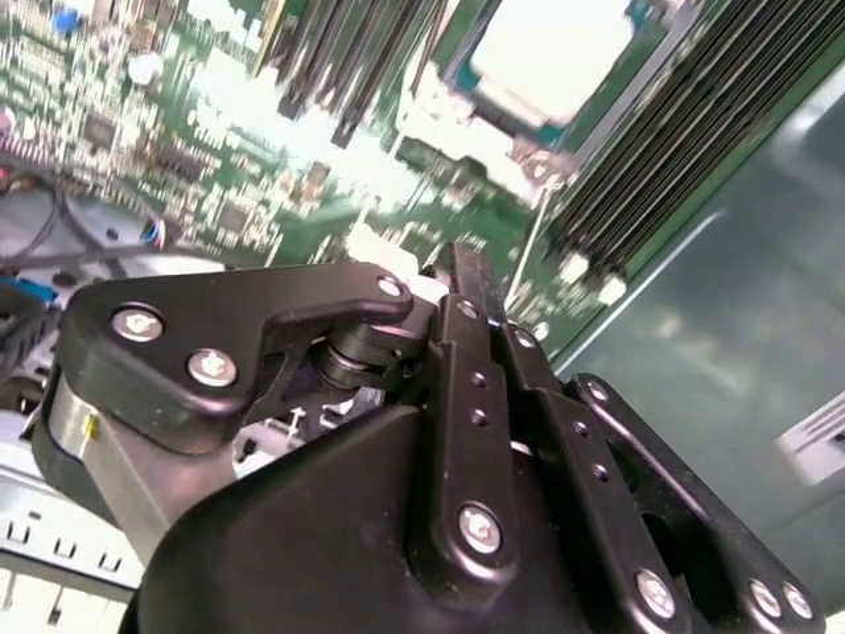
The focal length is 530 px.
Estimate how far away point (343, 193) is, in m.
0.218
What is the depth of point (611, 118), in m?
0.195
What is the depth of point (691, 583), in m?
0.091
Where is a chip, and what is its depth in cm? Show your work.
Location: (98, 131)
Endpoints: (83, 125), (116, 136)
Apparent size = sqrt((116 - 83)^2 + (136 - 125)^2) = 35 px
Physical size ≈ 1.3 cm
Depth = focal length * physical size / apparent size = 530 * 1.3 / 35 = 19.7 cm
